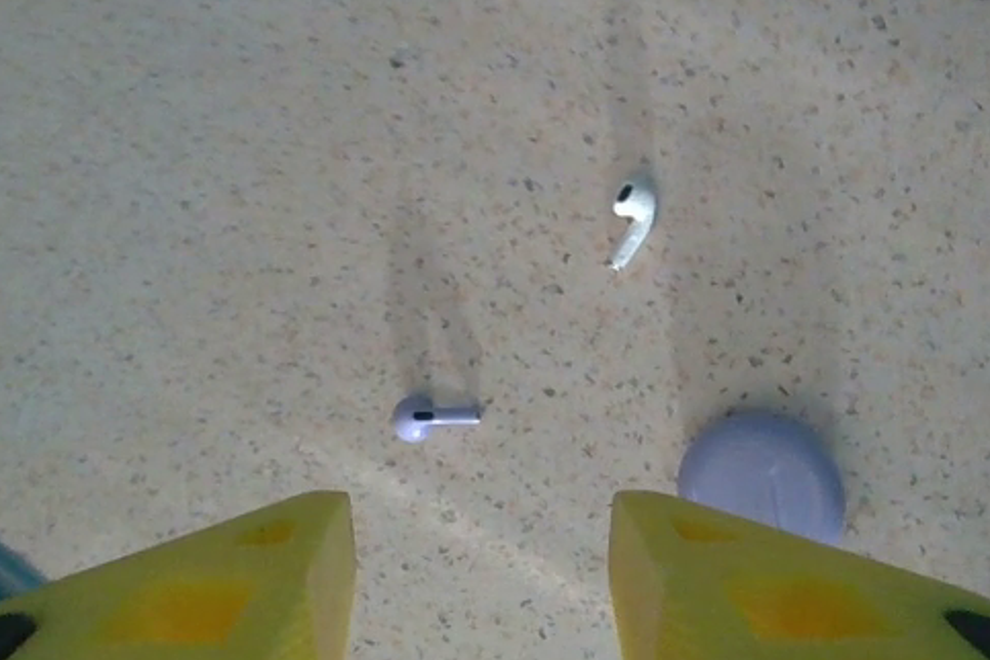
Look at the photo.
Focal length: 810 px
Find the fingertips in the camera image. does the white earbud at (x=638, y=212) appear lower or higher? Higher.
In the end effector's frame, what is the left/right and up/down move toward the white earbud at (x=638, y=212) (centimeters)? right: 5, down: 4
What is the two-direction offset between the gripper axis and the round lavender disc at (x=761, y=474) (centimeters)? right: 9, down: 10
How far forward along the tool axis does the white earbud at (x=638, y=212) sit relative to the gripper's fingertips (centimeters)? 18
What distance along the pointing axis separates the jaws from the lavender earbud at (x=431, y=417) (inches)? 6
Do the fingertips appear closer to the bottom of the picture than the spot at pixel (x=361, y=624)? No.
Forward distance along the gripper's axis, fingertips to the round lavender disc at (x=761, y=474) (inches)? 5
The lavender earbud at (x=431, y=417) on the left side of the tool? Yes.
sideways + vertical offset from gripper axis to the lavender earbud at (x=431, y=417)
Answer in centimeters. left: 2, down: 12
